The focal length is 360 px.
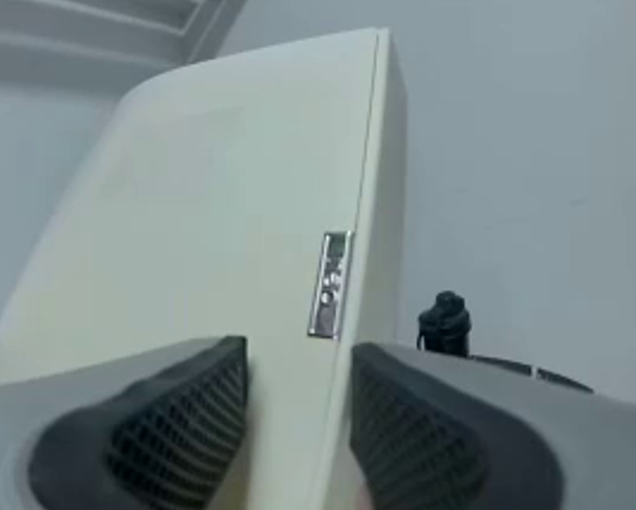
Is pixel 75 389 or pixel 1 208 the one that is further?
pixel 1 208

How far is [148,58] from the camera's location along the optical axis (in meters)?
1.336

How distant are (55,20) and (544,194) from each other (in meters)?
1.756

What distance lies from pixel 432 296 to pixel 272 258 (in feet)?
3.273

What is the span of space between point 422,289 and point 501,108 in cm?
56.1

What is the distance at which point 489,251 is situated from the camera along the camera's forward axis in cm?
96.0

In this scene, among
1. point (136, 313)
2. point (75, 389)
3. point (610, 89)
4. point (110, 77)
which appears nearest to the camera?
point (75, 389)

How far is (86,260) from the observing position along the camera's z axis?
0.166 m

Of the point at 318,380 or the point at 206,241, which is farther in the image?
the point at 206,241

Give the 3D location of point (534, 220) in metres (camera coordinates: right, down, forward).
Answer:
(0.571, -0.069, 0.884)

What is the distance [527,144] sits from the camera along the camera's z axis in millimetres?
857

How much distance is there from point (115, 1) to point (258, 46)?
713 millimetres

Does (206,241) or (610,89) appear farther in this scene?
(610,89)

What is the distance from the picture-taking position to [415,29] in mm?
935

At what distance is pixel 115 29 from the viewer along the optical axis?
1.187 meters

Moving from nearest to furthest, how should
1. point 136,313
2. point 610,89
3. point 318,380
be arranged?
point 318,380 → point 136,313 → point 610,89

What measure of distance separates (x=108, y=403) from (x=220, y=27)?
1.679 m

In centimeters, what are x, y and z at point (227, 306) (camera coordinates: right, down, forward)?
(-3.4, 2.0, 13.6)

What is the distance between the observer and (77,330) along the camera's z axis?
153mm

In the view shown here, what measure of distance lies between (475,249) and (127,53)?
1.526 meters

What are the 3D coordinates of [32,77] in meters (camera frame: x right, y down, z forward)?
(-1.003, -0.571, 0.922)

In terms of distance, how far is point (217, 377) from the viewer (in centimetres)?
10.2

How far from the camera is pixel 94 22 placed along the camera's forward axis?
109.7cm
